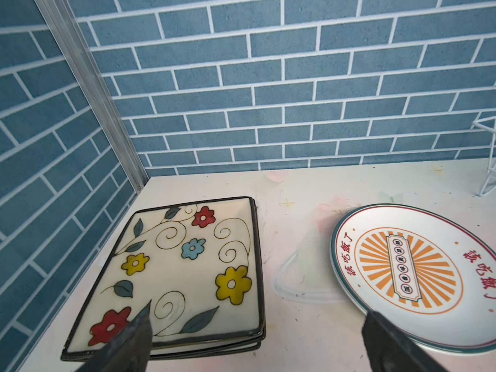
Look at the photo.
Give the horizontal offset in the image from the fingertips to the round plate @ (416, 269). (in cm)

right 21.4 cm

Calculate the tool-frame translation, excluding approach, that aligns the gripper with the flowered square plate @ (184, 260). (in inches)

left 4.4 in, down 5.8 in

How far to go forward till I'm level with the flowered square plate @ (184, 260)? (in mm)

188 mm

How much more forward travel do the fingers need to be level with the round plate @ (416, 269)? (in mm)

154 mm

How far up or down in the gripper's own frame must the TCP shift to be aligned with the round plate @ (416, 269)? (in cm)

down 13.0 cm

